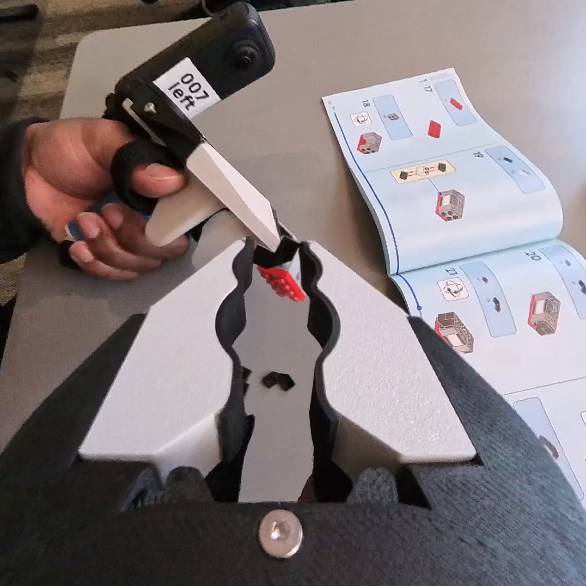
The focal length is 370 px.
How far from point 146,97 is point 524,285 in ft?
0.85

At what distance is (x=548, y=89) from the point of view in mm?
337

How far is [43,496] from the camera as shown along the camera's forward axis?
0.06 meters

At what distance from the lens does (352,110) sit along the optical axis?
0.34m

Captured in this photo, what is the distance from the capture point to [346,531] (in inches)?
2.08

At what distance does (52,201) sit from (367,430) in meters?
0.25

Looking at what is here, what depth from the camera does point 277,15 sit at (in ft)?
1.30

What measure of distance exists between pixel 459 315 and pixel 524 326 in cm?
4.1

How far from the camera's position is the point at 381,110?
0.34m

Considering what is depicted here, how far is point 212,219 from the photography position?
24.0cm

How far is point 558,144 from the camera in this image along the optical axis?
313 millimetres

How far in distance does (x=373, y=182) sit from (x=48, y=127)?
0.733ft

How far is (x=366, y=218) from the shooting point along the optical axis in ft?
0.97

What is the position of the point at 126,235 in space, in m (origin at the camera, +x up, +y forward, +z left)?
(0.035, 0.219, 0.100)

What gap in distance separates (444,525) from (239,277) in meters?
0.08

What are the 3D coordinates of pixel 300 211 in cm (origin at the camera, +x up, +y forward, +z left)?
(6.7, 30.0, -0.5)

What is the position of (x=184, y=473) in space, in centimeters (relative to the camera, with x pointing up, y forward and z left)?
(-2.9, 6.1, 1.8)
